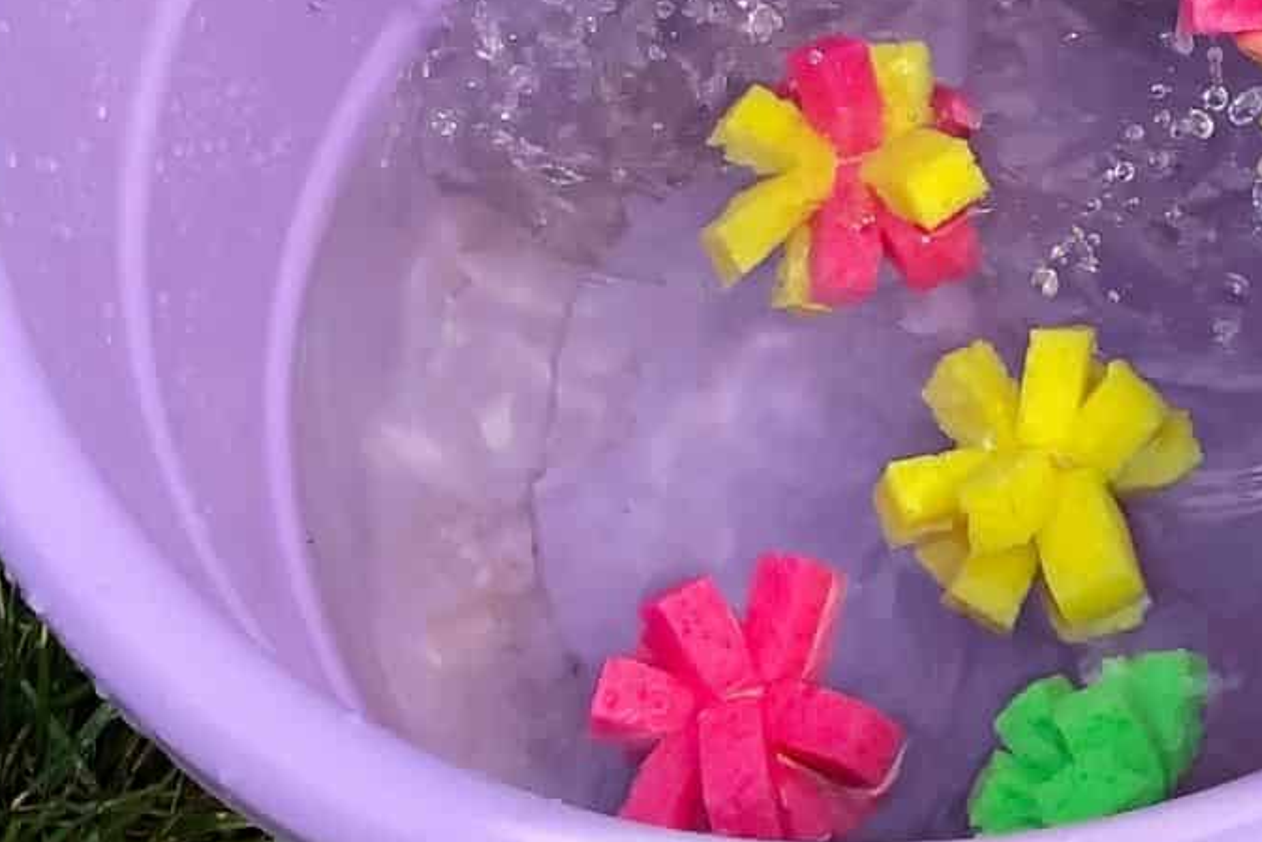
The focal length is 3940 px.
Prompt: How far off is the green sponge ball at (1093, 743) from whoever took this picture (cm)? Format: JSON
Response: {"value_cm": 110.2}

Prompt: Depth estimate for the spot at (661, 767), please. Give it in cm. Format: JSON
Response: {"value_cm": 113.1}

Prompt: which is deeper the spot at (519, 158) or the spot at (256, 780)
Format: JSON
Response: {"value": "spot at (519, 158)"}

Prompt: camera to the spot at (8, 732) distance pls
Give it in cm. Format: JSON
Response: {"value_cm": 116.1}

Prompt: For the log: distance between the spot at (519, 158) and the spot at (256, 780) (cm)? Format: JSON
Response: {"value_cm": 40.4}

